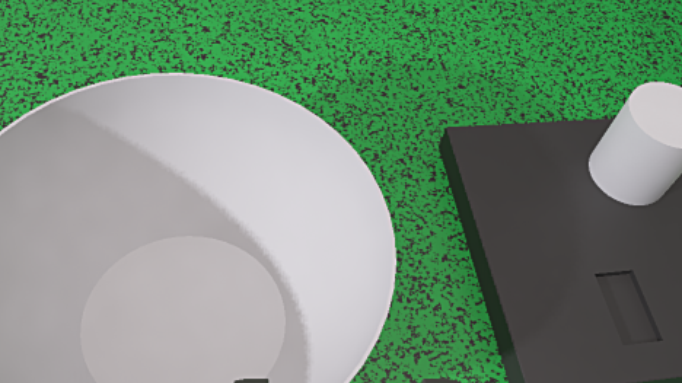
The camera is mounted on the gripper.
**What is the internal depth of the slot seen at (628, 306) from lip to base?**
4 mm

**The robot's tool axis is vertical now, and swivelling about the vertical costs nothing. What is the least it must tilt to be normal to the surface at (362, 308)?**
66 degrees

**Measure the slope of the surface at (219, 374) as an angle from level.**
0 degrees

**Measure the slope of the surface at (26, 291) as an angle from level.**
58 degrees

